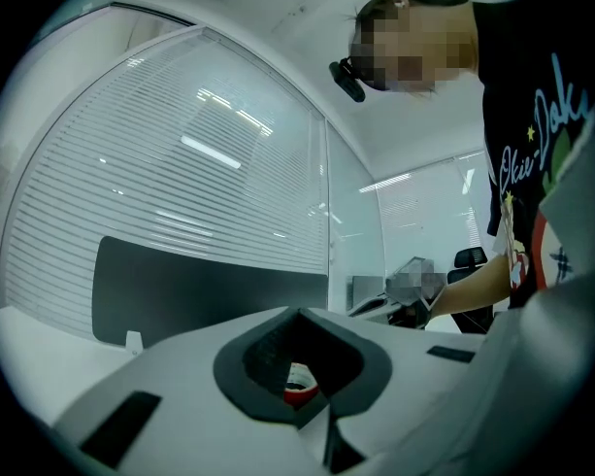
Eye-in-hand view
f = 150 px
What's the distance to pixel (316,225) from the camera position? Pixel (316,225) sits about 0.769 m away.
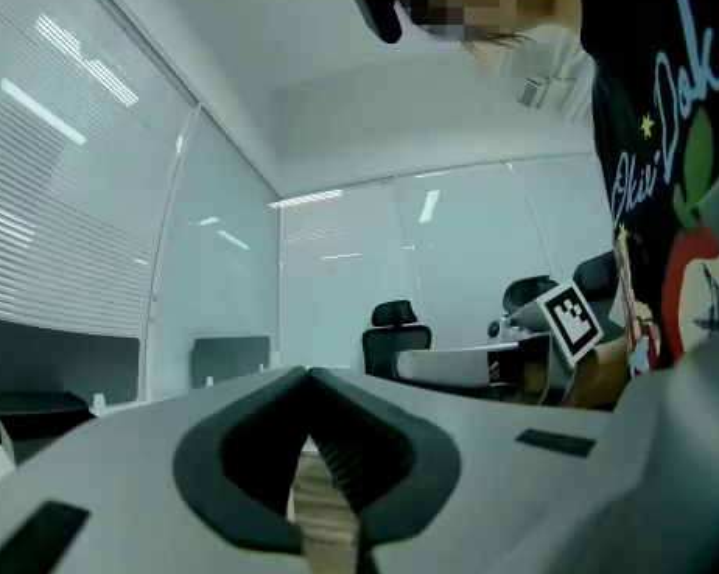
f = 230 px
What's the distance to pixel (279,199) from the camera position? Pixel (279,199) sits about 2.107 m away.
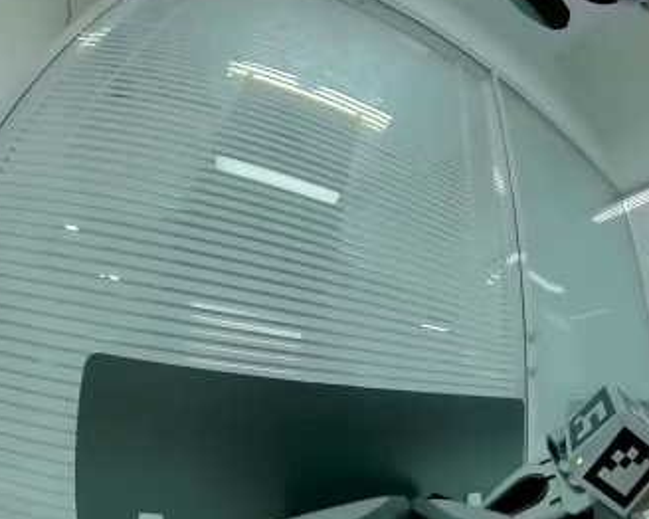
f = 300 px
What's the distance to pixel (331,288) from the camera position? Pixel (331,288) sits about 0.544 m away.
